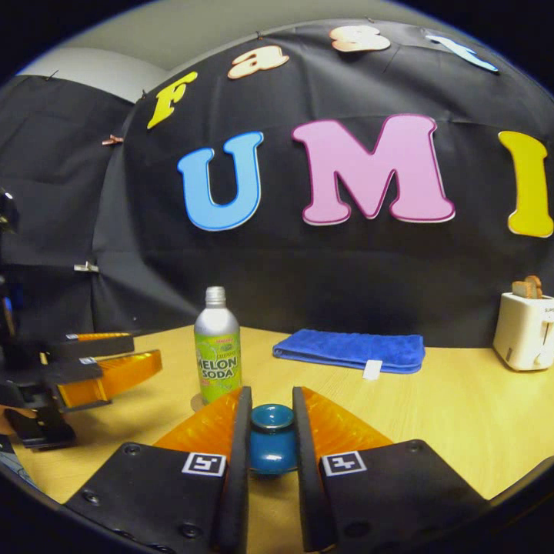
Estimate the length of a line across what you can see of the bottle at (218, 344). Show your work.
True size ~ 5.8 cm
Opposite edges: (195, 346), (239, 343)
Apparent size = sqrt((239 - 195)**2 + (346 - 343)**2) = 44 px
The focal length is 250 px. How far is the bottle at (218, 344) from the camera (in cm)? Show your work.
Distance from the camera = focal length * true size / apparent size = 250 * 5.8 / 44 = 33.0 cm
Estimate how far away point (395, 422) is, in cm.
26.5
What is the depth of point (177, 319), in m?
0.95
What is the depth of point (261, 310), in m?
0.78
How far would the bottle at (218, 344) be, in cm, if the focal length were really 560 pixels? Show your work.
Distance from the camera = focal length * true size / apparent size = 560 * 5.8 / 44 = 73.8 cm
